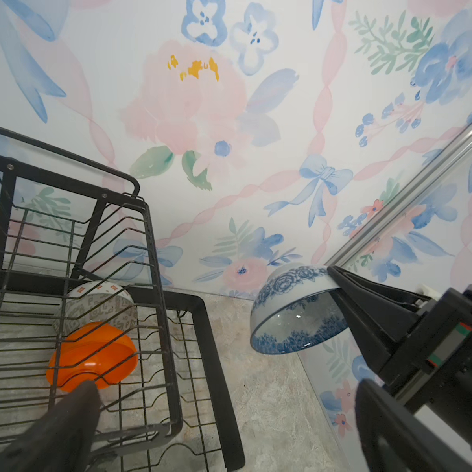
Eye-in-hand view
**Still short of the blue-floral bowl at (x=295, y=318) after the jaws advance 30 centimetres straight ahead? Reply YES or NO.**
NO

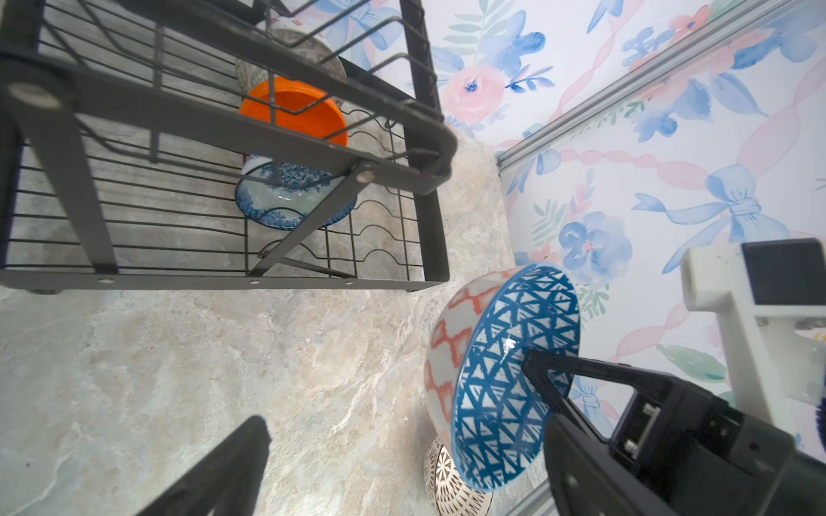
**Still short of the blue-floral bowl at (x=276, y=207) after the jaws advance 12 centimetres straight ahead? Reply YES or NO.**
YES

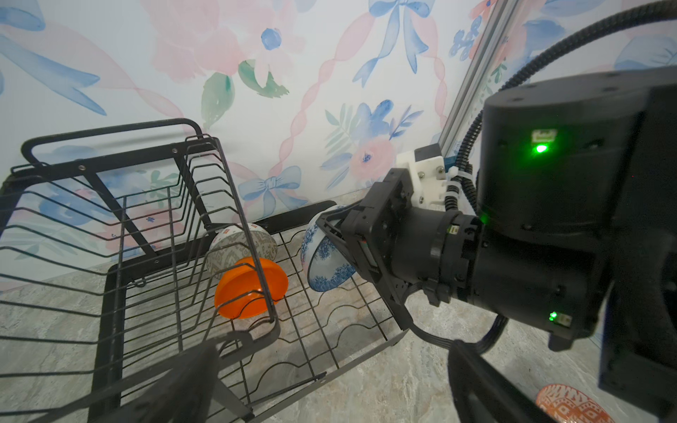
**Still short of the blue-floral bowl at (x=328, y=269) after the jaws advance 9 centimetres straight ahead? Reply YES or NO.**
YES

